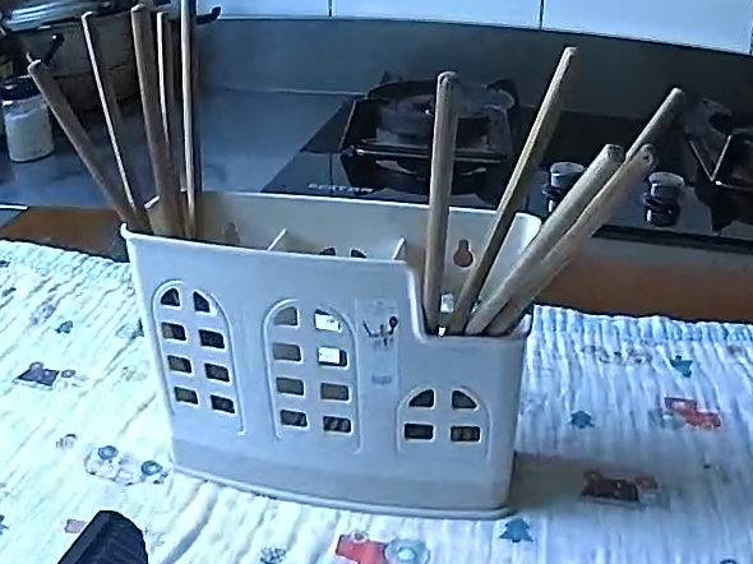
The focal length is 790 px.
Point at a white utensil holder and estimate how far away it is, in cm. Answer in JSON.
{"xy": [300, 371], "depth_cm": 36.0}
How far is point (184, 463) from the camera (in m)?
0.410
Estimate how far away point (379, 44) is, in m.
1.157
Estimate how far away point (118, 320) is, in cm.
54.6
